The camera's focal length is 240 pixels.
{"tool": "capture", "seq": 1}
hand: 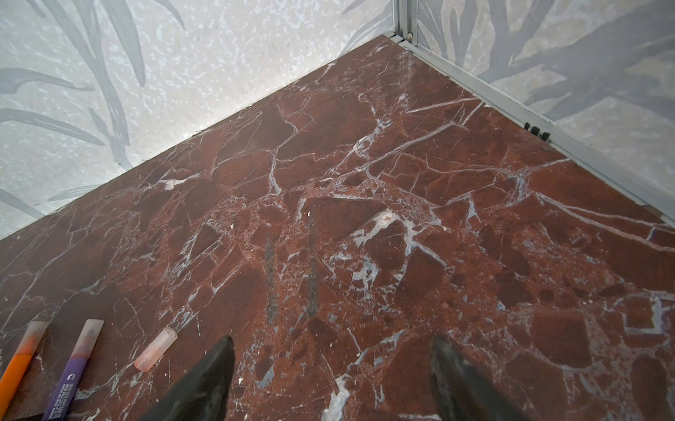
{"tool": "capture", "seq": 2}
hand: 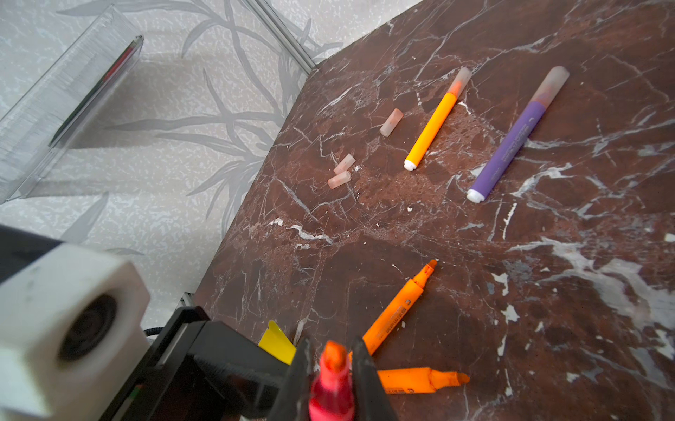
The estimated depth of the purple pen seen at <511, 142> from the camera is 0.212 m.
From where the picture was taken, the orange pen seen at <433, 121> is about 0.285 m away.
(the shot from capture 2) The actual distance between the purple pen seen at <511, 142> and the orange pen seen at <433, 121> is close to 0.093 m.
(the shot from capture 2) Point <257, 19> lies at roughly 0.669 m from the camera.
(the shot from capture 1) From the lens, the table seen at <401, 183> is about 0.261 m away.
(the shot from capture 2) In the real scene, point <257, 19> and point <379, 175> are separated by 0.634 m, point to point.
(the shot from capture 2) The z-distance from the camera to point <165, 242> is 0.588 m.
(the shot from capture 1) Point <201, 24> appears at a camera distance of 0.376 m.
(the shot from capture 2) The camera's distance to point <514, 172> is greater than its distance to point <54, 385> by 0.144 m.
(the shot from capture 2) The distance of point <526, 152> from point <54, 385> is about 0.311 m.
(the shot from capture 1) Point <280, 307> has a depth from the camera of 0.228 m.
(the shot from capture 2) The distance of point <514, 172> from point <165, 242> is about 0.691 m.
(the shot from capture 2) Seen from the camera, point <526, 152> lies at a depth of 0.213 m.
